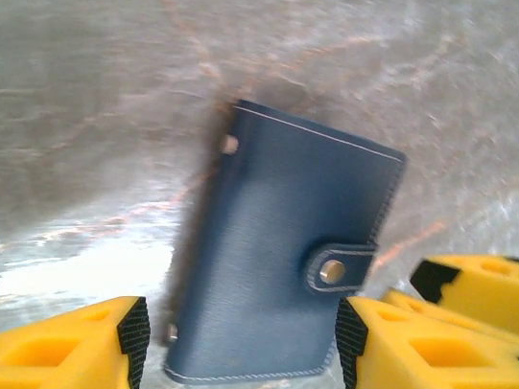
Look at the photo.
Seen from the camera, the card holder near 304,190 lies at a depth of 135 mm.
